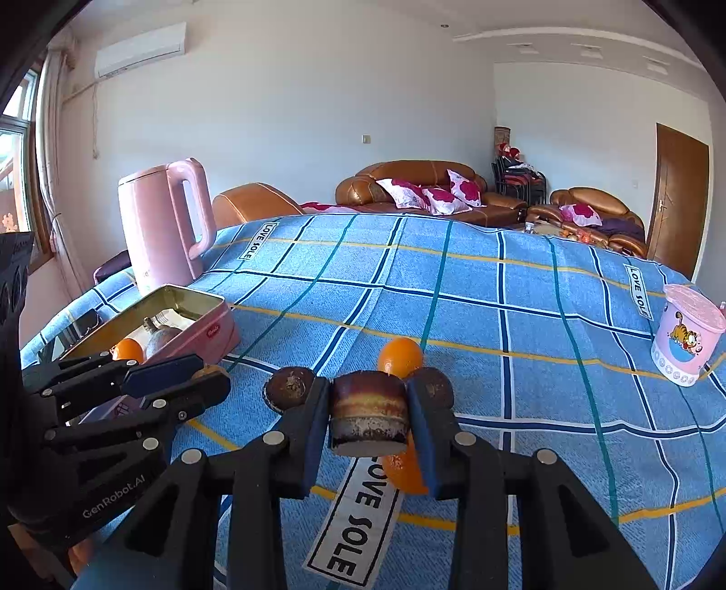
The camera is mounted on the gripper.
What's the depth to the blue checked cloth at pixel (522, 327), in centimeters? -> 25.5 cm.
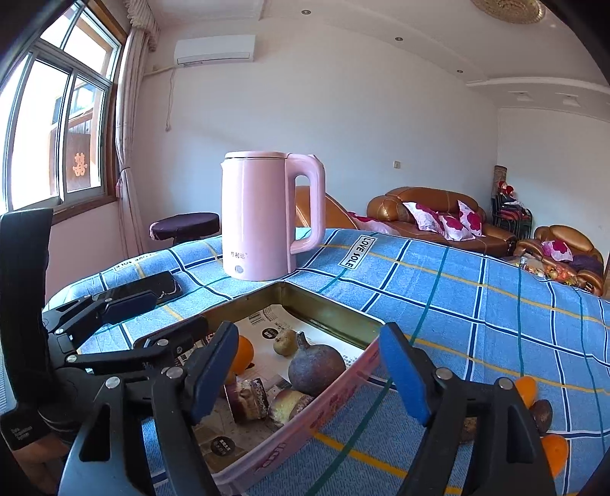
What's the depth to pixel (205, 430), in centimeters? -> 13.7 cm.
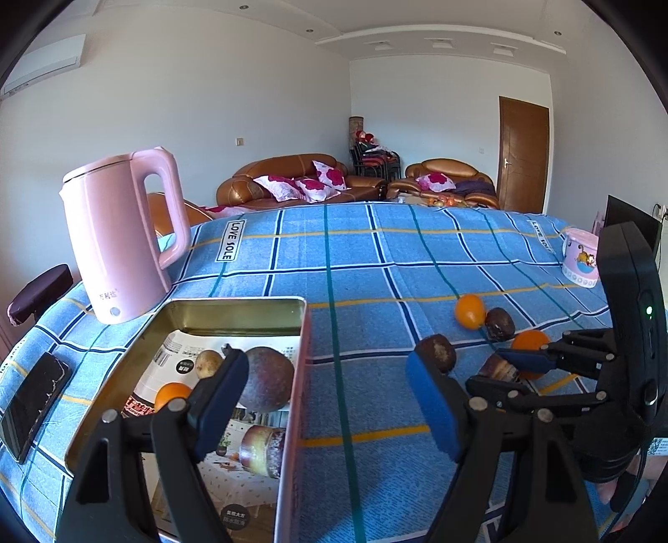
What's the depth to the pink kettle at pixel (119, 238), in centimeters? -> 23.9 cm.
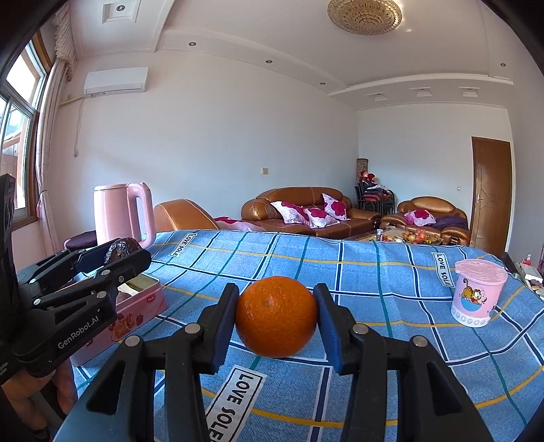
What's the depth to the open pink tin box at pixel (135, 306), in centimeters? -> 23.4 cm.
